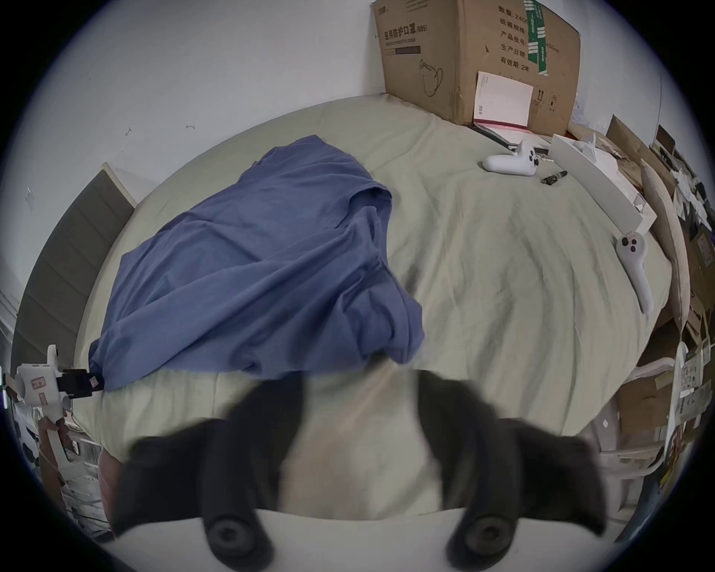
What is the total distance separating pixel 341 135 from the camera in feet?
1.312

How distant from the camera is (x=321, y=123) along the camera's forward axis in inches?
19.38

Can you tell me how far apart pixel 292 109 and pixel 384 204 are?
885 millimetres

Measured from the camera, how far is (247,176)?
0.327 m

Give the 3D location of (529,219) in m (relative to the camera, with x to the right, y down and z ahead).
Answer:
(0.224, -0.087, 0.206)

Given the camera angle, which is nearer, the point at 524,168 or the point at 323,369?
the point at 323,369

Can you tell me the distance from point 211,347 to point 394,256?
0.701 ft

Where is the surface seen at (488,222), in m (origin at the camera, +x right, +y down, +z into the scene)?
(0.153, -0.074, 0.210)

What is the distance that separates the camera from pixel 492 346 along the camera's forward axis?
14.4 centimetres

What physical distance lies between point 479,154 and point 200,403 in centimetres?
54.4

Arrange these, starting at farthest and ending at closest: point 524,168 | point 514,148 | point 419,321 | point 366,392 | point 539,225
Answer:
1. point 514,148
2. point 524,168
3. point 539,225
4. point 419,321
5. point 366,392

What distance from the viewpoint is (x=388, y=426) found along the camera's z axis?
0.423 ft

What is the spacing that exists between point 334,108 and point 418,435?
2.966ft

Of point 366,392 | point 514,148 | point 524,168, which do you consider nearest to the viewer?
point 366,392

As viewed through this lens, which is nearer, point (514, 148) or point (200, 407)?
point (200, 407)

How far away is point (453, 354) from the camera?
0.148 meters

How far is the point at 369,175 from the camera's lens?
281 millimetres

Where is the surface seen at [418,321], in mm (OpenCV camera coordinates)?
(52, 29, 174)

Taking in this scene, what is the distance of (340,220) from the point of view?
0.271 meters

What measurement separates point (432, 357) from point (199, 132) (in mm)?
1219

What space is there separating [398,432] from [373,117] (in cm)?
66.0

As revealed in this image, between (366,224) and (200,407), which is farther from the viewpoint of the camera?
(366,224)

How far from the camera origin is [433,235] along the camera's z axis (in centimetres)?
20.9
